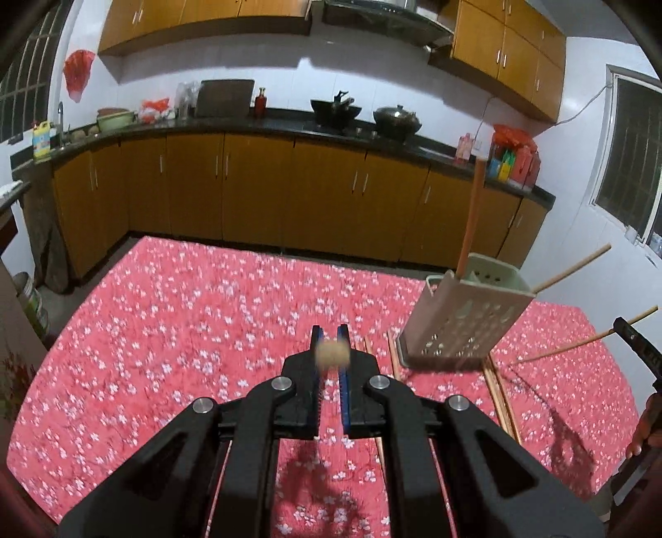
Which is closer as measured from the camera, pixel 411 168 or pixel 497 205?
pixel 411 168

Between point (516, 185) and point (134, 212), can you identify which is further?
point (516, 185)

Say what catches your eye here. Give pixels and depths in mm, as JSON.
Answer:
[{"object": "tablecloth", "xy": [173, 332], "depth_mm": 265}]

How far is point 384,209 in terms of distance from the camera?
142.5 centimetres

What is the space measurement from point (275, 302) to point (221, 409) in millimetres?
290

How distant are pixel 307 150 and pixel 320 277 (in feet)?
3.331

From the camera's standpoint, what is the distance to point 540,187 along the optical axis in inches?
59.32

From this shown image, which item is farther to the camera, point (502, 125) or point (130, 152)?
point (502, 125)

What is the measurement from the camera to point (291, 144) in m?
1.183

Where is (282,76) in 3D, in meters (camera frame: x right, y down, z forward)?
(-0.331, -1.338, 1.388)

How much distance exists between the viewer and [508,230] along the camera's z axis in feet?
5.008

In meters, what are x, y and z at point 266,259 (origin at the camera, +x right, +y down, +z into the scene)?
(-0.108, -0.016, 0.425)

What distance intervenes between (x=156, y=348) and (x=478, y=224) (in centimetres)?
178.2

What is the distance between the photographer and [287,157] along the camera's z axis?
4.015 ft

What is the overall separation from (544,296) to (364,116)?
193.9 centimetres

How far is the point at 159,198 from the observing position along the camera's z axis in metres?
1.270

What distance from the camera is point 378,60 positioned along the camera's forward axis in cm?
133.7

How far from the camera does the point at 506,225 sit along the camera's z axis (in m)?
1.502
